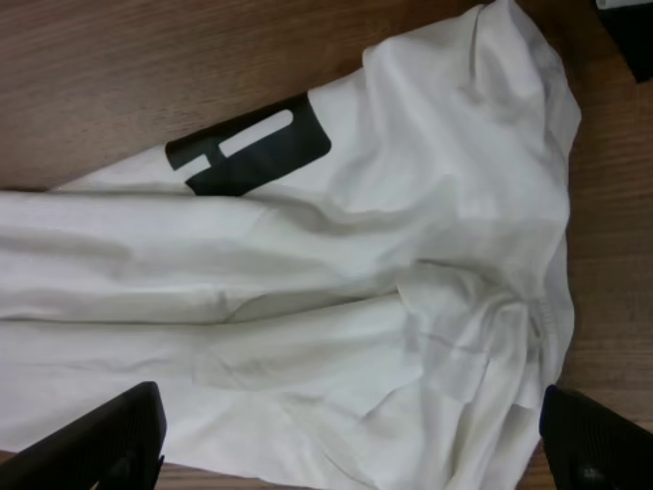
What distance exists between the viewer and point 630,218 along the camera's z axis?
0.197 meters

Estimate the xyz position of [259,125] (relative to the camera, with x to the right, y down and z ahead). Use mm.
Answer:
(-32, -58, 217)

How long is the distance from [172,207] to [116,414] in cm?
18.0

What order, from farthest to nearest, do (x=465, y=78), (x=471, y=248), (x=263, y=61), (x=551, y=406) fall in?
(x=263, y=61) > (x=471, y=248) > (x=465, y=78) > (x=551, y=406)

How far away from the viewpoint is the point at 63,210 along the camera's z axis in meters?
0.267

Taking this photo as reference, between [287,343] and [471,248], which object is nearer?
[471,248]

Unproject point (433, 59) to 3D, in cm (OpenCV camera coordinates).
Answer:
(4.3, -7.4, 17.2)

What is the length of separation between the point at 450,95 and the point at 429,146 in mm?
24

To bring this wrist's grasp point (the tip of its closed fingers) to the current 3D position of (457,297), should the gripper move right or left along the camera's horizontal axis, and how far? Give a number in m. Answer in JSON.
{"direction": "right", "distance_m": 0.047}

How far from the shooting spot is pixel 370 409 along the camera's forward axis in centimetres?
22.8

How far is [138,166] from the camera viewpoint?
253 millimetres

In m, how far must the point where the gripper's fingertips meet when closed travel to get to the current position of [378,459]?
0.163

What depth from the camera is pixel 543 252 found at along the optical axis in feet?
0.614

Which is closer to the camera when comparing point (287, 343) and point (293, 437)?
point (287, 343)

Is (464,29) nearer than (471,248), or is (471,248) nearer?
(464,29)

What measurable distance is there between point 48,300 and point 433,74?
0.265 m

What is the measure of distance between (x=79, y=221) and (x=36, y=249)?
0.038 m

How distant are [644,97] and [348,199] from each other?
14.1 cm

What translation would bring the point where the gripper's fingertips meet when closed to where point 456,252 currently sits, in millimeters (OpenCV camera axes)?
(53, -31, 106)

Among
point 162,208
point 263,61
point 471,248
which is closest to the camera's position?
point 471,248

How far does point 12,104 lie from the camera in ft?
0.885

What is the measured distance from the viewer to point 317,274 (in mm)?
224

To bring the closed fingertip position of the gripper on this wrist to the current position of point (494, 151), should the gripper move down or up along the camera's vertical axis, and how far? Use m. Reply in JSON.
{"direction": "up", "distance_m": 0.072}

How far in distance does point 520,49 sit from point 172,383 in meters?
0.249

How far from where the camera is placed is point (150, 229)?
0.833 ft

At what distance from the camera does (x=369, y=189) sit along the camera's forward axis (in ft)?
0.673

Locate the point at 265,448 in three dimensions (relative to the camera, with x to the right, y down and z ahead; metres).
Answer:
(-0.035, 0.120, 0.263)
